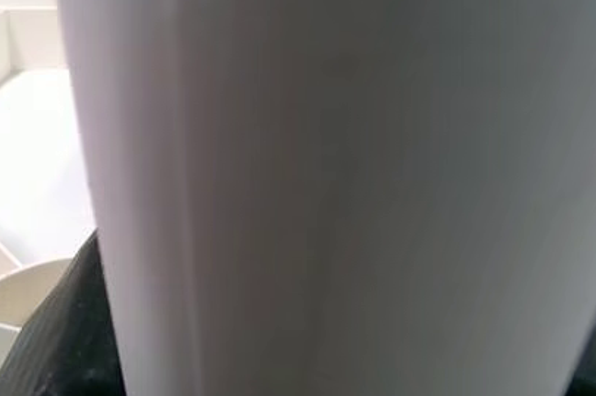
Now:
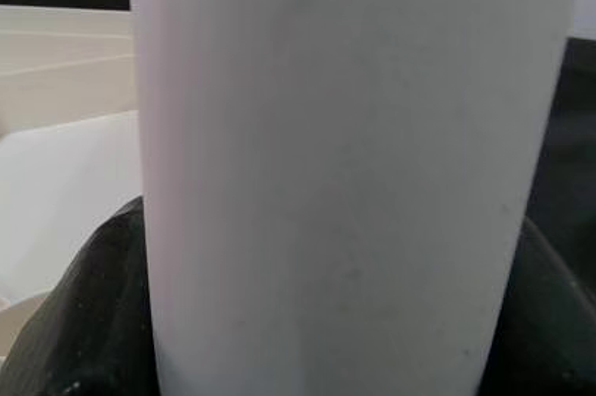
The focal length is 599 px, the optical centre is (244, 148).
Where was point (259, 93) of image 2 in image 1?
out of view
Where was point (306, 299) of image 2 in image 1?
out of view
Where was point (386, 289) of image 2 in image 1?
out of view
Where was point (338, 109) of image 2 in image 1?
out of view
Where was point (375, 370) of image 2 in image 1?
out of view
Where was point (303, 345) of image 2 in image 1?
out of view
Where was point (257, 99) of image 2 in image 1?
out of view
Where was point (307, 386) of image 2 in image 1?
out of view
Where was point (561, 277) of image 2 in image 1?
on the gripper
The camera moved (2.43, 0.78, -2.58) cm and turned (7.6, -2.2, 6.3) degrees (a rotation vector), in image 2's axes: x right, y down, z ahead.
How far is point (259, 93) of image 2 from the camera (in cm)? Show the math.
Same point in image 1: out of view, so can't triangulate
Estimated depth ≈ 5.0 cm
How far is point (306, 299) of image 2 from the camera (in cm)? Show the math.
Same point in image 1: out of view, so can't triangulate
Estimated depth ≈ 5.3 cm
